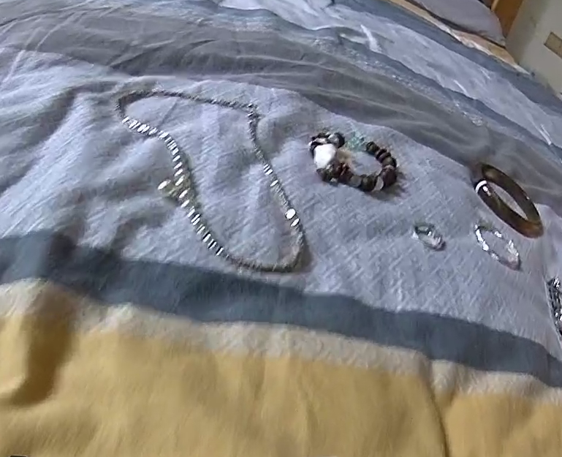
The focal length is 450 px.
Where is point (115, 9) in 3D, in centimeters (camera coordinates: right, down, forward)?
(-14.5, -22.9, 39.4)

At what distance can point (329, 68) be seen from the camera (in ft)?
1.354

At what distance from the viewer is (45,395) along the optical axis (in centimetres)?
11.6

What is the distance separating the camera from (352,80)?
40.9cm

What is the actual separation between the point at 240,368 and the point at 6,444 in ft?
0.265

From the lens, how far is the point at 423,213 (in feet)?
0.882

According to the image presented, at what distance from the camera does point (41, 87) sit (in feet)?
0.788

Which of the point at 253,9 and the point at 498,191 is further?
the point at 253,9

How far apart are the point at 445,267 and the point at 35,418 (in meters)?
0.210

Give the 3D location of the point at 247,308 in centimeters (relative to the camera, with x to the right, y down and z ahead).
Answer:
(-1.3, 3.0, 16.8)

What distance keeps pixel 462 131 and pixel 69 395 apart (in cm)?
43.7

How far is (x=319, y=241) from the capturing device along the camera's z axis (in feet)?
0.697

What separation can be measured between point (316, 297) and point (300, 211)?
2.08 inches

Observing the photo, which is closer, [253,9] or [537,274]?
[537,274]

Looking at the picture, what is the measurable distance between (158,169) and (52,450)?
0.142 metres

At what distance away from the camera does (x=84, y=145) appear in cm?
20.8

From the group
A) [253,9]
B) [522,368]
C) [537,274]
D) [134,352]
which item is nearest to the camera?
[134,352]

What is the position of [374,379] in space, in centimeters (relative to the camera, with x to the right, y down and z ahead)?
(3.8, 5.5, 16.4)

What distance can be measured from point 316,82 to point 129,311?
280 mm

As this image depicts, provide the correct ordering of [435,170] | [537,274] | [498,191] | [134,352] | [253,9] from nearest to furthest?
1. [134,352]
2. [537,274]
3. [435,170]
4. [498,191]
5. [253,9]

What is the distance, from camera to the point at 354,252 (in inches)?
8.52

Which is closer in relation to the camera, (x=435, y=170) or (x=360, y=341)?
(x=360, y=341)

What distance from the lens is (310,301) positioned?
18.2cm
